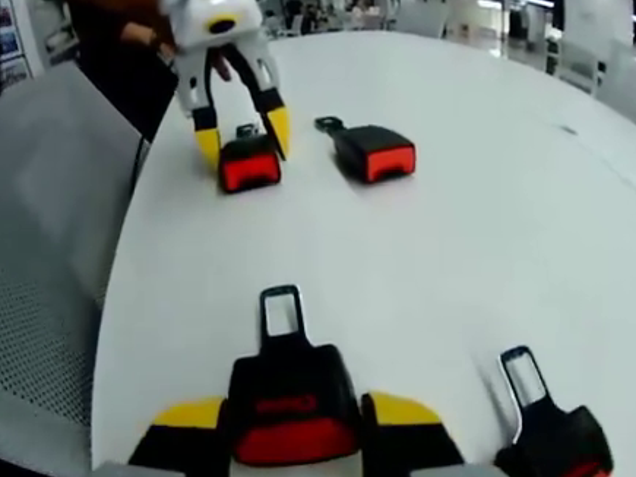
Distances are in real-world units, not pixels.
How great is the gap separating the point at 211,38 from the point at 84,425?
302 mm

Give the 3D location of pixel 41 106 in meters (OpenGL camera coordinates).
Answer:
(-0.297, 0.158, -0.214)

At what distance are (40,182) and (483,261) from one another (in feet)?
1.172

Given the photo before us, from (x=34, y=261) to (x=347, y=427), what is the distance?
0.754 feet

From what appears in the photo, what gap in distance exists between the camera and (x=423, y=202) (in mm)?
226

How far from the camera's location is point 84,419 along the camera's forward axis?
12.2 cm

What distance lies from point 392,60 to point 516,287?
0.723 meters

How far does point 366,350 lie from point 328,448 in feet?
0.187

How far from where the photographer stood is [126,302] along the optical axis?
175 millimetres

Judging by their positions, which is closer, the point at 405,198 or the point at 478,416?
the point at 478,416

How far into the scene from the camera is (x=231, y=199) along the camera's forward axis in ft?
0.819

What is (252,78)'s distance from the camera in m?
0.262

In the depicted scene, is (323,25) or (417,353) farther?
(323,25)

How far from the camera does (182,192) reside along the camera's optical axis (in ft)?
0.889

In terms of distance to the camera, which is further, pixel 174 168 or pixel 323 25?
pixel 323 25

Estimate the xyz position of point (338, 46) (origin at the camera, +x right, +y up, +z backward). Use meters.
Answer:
(0.091, 0.699, -0.966)

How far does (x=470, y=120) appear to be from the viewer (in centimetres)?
35.7

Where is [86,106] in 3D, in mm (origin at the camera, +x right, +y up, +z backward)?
(-299, 187, -299)

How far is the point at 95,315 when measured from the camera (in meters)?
0.194

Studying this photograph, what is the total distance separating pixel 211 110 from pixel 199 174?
2.76 inches

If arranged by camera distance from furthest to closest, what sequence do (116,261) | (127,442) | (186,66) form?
(186,66) → (116,261) → (127,442)

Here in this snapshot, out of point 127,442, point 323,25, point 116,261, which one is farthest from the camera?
point 323,25

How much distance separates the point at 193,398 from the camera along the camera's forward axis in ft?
0.413
